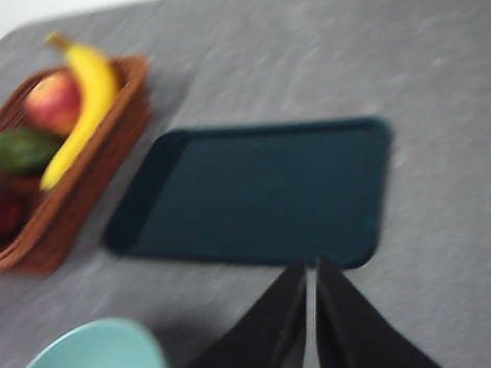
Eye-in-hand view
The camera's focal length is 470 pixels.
Query: How far in front of the end effector tip, along its axis, is the dark flat tray at x=254, y=191? Give it in millimetres. Tell me briefly.
Result: Roughly 294 millimeters ahead of the tips.
Query: Left or right: where is the dark flat tray at x=254, y=191 relative to the jaws? Tell me briefly.
Result: Left, I think.
